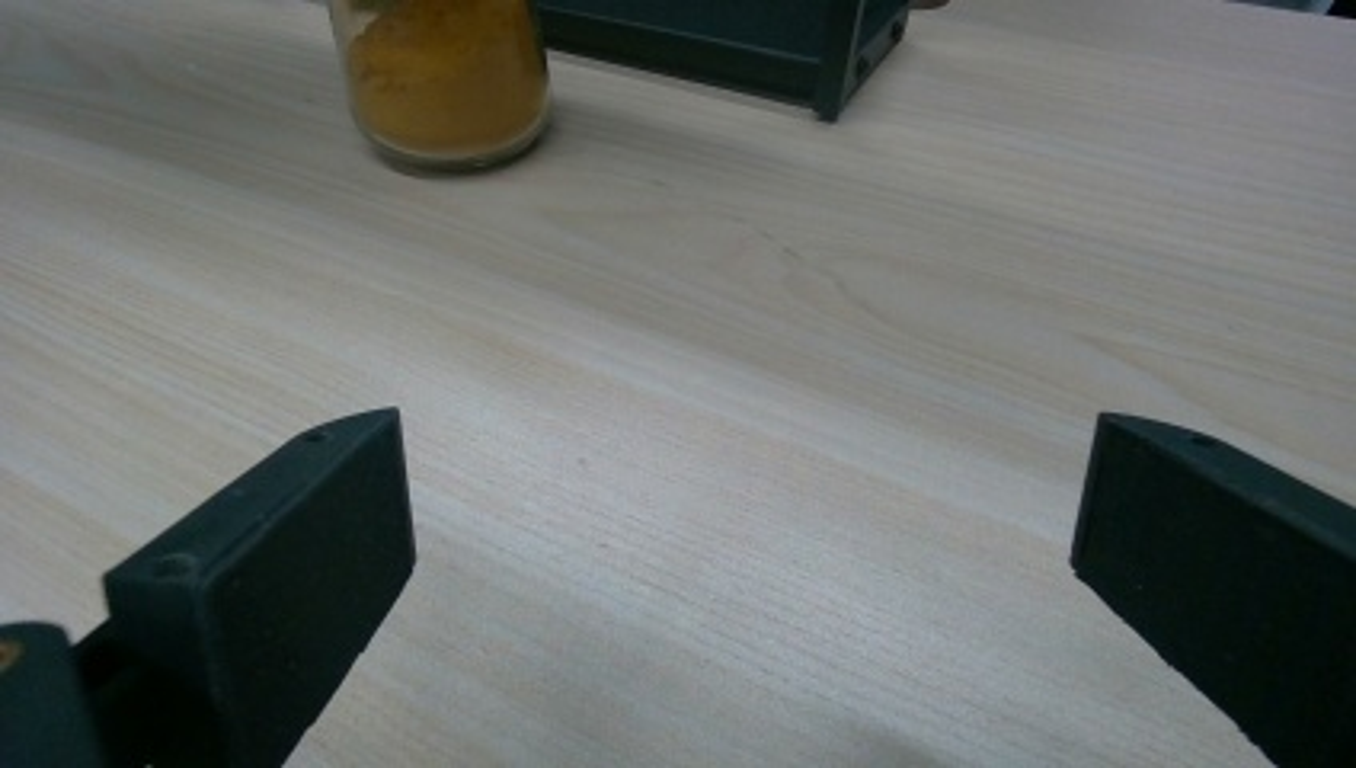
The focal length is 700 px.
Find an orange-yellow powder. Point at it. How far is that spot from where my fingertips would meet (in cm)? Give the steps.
Where the fingertips would meet: pixel (732, 424), depth ≈ 11.2 cm
Orange-yellow powder: pixel (439, 75), depth ≈ 23.7 cm
Ahead = object depth − fingertip depth = 23.7 − 11.2 = 12.5 cm
Right of the fingertips ≈ -9.0 cm
Down from the fingertips ≈ -11.2 cm
Straight-line distance = √(ahead² + right² + down²) = √(12.5² + (-9.0)² + (-11.2)²) = 19.0 cm
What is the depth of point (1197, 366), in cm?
20.1
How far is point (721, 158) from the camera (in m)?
0.280
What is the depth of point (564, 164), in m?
0.272
